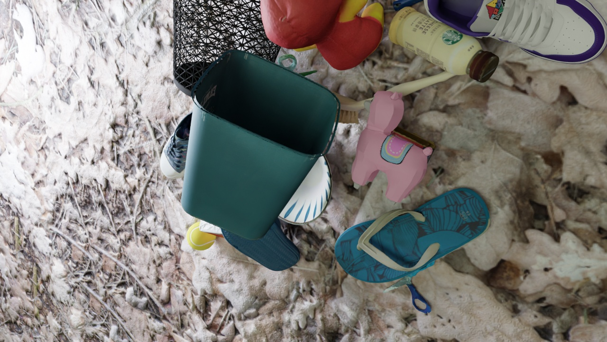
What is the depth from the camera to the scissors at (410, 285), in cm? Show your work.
Edges: (425, 265), (425, 314)
Real size across the line of sight ≈ 8.9 cm
Apparent size = 314 - 265 = 49 px
Focal length ≈ 440 px
Distance from the camera = focal length × real size / apparent size = 440 × 8.9 / 49 = 79.9 cm
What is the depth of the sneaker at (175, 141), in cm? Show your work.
Edges: (188, 113), (179, 178)
Real size across the line of sight ≈ 14.0 cm
Apparent size = √((188 - 179)² + (178 - 113)²) = 66 px
Distance from the camera = focal length × real size / apparent size = 440 × 14.0 / 66 = 93.3 cm
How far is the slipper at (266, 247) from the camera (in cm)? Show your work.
Edges: (221, 229), (299, 257)
Real size across the line of sight ≈ 16.4 cm
Apparent size = √((299 - 221)² + (257 - 229)²) = 83 px
Distance from the camera = focal length × real size / apparent size = 440 × 16.4 / 83 = 86.9 cm
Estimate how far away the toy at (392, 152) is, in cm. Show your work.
Edges: (395, 92), (364, 185)
Real size across the line of sight ≈ 15.0 cm
Apparent size = √((395 - 364)² + (185 - 92)²) = 98 px
Distance from the camera = focal length × real size / apparent size = 440 × 15.0 / 98 = 67.3 cm
